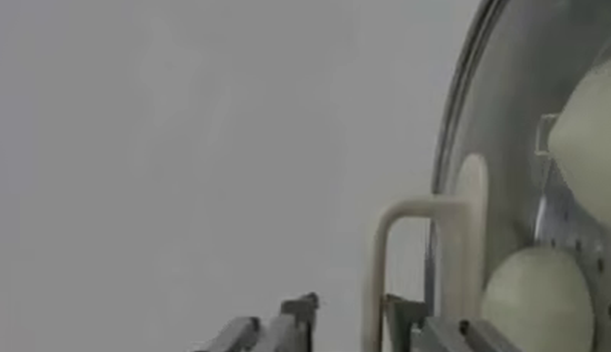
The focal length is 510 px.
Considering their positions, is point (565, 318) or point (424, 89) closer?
point (565, 318)

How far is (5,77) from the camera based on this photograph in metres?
0.536

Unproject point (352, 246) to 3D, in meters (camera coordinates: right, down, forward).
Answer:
(0.050, 0.075, 0.532)

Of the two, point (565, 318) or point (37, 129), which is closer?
point (565, 318)

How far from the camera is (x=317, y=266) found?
532 mm

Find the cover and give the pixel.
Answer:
[515,6]

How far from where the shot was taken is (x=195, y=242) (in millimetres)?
540

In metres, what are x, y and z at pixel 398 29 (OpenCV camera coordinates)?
(0.098, -0.153, 0.529)

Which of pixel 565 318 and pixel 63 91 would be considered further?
pixel 63 91

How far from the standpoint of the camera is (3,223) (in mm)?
541

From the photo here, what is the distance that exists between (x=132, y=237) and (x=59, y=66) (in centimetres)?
19.1

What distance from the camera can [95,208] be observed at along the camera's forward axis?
21.34 inches

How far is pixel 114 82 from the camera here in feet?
1.760

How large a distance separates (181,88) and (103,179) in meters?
0.126

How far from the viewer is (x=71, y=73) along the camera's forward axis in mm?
535

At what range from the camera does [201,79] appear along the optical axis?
537 mm

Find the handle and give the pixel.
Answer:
(376, 269)

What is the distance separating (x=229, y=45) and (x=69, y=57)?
165 mm

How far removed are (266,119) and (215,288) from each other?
0.186 meters
